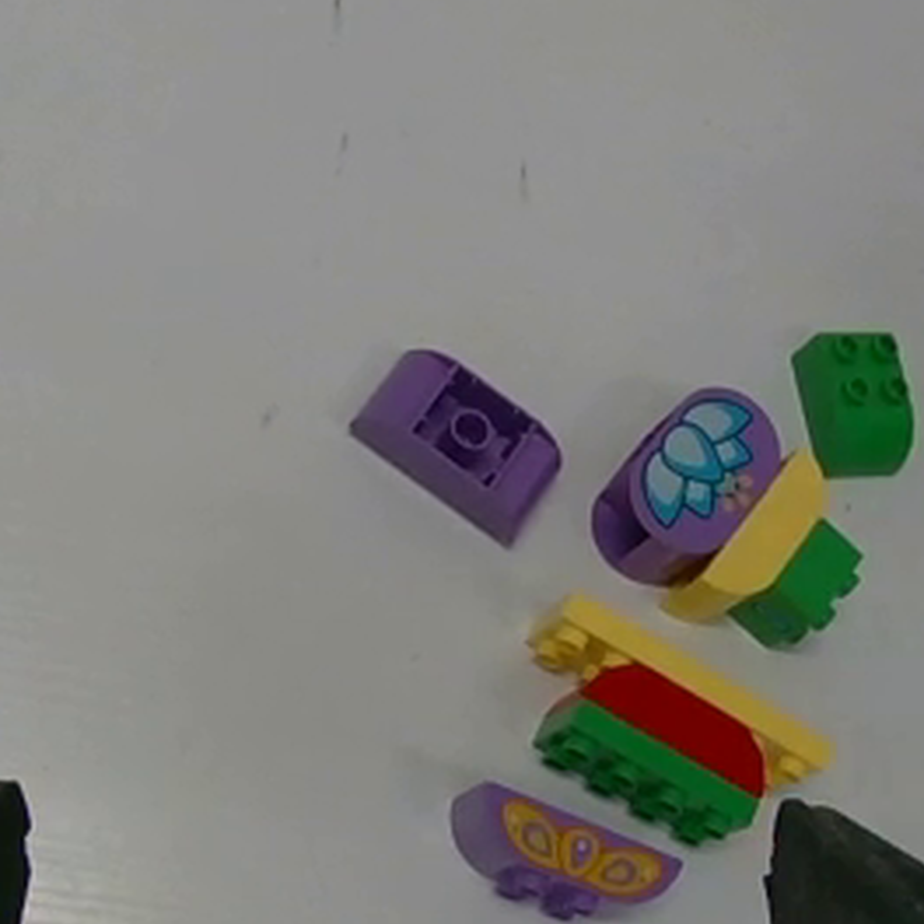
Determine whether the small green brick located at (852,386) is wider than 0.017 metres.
yes

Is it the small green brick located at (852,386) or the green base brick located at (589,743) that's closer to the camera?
green base brick

